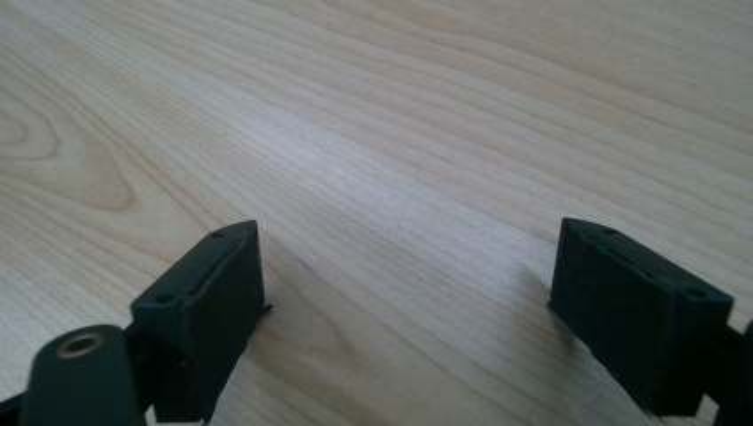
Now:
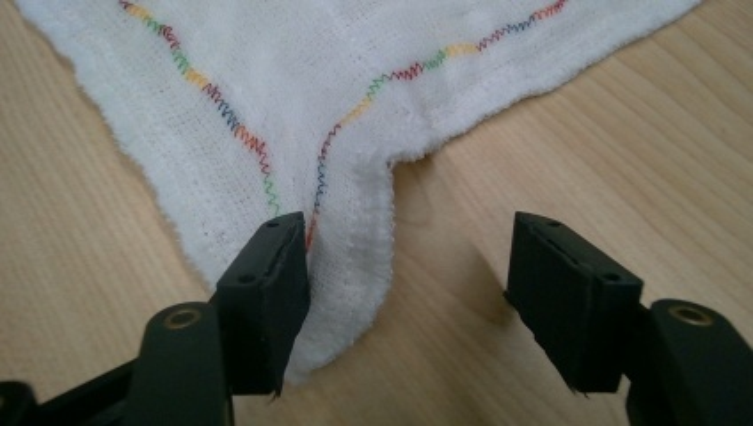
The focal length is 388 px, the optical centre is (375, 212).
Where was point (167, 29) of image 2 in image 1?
out of view
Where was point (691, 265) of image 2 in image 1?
[298, 118]
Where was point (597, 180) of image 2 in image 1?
[218, 81]
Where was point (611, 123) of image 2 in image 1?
[234, 40]
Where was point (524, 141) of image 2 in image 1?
[154, 71]
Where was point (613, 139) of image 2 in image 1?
[234, 50]
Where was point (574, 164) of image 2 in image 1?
[198, 76]
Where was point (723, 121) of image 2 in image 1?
[329, 16]
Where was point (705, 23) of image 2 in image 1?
out of view
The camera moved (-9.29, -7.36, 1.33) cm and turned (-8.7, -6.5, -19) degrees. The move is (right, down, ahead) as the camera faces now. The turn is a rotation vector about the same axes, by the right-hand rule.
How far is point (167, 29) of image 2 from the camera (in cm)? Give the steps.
In image 1: out of view, so can't triangulate
Depth by eye: about 13.9 cm
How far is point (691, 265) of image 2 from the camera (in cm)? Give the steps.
In image 1: (298, 118)
Lens distortion: small
Without the rotation = (298, 118) rotated by (8.7, 6.5, 19) degrees = (385, 41)
Disparity in x = 385 - 691 = -306 px
Pixels from centre = 385 - 375 = 10 px
Depth = (focal length * move right - pixels from centre * move ahead) / disparity = (388 * (-9.29) - 10 * 1.33) / (-306) = (-3604.52 - 13.3) / (-306) = -3617.82 / (-306) = 11.8 cm
